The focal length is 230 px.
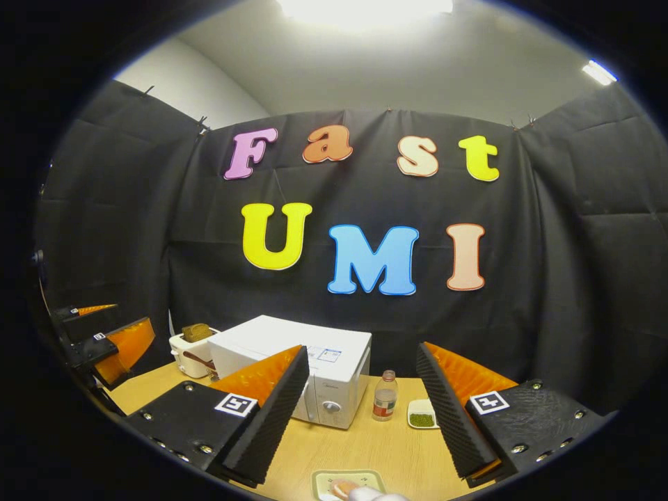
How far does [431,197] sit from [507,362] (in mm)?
916

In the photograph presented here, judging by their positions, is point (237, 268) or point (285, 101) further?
point (285, 101)

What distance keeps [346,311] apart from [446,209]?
2.030 ft

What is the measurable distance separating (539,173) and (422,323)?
0.94 meters

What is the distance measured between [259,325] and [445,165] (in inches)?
40.00

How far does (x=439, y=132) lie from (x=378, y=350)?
114.8 centimetres

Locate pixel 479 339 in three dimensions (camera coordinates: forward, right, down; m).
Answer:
(0.711, 0.592, 0.425)

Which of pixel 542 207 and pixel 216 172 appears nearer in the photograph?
pixel 542 207

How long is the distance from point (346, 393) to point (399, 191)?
81.0cm

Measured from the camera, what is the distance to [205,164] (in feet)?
3.27

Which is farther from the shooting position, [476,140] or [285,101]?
[285,101]

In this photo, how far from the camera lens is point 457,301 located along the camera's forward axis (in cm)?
76.0

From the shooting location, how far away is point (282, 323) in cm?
71.9

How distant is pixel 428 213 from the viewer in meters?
0.82

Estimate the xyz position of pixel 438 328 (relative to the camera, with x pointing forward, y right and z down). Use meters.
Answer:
(0.770, 0.410, 0.357)

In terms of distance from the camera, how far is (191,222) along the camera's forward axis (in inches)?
37.10

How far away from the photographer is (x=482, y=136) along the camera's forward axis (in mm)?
765

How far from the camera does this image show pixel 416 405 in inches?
18.59

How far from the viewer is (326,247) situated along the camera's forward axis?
90.2cm

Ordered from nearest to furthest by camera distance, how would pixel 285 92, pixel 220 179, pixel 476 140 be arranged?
1. pixel 476 140
2. pixel 220 179
3. pixel 285 92

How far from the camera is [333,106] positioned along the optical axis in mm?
1870

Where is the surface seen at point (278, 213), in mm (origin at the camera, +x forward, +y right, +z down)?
(951, -245, -181)

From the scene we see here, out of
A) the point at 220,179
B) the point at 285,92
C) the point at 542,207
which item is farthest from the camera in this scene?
the point at 285,92
